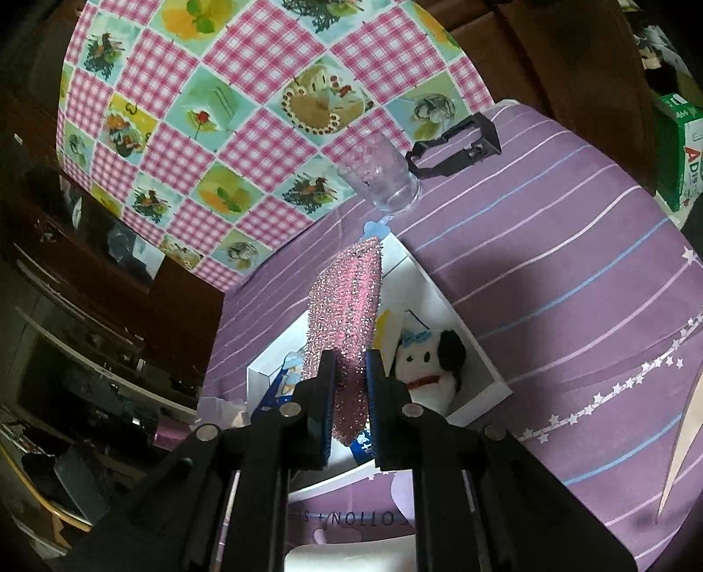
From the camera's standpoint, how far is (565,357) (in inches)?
5.36

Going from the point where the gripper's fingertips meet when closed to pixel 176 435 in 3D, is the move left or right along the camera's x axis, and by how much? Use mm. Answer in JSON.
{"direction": "left", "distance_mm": 260}

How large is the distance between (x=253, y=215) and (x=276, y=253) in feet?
0.404

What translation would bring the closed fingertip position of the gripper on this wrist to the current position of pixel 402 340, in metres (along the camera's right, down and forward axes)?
(0.041, 0.003, 0.077)

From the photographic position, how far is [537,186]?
210 mm

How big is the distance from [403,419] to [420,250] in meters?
0.241

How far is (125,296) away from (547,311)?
44.99 inches

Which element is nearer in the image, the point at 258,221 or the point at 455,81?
the point at 455,81

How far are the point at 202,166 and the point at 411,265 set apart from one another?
385 millimetres

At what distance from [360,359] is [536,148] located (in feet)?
1.017

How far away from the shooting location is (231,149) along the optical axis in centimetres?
36.6

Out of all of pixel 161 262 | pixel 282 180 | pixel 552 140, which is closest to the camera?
pixel 552 140

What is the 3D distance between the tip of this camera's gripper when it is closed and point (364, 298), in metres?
0.033

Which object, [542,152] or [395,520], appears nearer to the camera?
[395,520]

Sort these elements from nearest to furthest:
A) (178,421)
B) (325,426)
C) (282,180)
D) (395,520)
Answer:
(325,426), (395,520), (178,421), (282,180)

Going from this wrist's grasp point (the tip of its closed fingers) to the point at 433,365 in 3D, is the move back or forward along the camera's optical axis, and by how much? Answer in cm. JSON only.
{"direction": "forward", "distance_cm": 4.3}

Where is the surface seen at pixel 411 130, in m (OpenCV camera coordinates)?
(0.103, -0.260, 0.375)

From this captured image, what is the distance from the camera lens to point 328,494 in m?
0.206

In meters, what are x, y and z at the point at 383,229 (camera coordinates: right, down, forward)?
(0.048, -0.083, 0.362)

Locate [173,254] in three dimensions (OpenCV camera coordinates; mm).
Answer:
(-435, -89, 567)

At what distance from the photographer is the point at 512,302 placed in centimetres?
18.6

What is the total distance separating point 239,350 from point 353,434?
1.491 ft

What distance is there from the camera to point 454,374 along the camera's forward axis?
161 mm

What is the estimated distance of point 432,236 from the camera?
0.288m

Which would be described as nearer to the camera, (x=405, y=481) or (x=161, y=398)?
(x=405, y=481)

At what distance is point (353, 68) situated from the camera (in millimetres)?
277

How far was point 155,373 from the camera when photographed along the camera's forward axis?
2.003 meters
